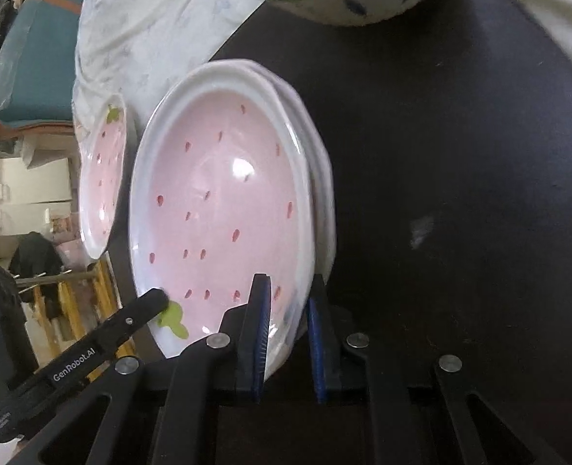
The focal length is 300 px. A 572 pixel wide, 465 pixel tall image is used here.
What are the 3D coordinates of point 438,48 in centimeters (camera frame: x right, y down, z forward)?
(7.4, -8.7, 11.1)

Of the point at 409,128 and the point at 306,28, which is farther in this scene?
the point at 306,28

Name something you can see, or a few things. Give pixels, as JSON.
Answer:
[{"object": "teal box", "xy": [31, 59]}]

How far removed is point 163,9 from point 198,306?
32.4cm

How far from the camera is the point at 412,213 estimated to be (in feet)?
0.43

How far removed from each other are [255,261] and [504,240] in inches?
5.06

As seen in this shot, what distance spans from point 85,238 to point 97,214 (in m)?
0.04

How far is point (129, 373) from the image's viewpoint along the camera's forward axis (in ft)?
0.21

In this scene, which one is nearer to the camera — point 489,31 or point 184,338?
point 489,31

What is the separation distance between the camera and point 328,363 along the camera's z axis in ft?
0.24

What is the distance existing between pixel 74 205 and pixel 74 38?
2.04 m

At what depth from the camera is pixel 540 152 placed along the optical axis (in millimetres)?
91

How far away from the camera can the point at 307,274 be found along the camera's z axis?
10.9 cm

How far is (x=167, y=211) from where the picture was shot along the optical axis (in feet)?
0.68

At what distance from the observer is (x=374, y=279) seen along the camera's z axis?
147 millimetres

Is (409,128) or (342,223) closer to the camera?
(409,128)

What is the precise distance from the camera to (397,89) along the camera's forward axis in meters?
0.13

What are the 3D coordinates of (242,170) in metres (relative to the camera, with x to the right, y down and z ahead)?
(-0.025, -0.036, 0.170)
